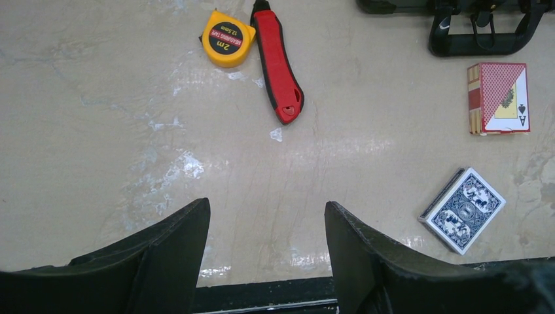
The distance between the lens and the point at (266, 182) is 34.9 centimeters.
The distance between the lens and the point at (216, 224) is 34.2 centimeters.
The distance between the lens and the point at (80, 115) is 33.5 centimeters.
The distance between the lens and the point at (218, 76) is 34.9 centimeters.
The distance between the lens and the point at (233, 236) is 34.3 centimeters.
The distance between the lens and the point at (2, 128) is 32.7 centimeters.
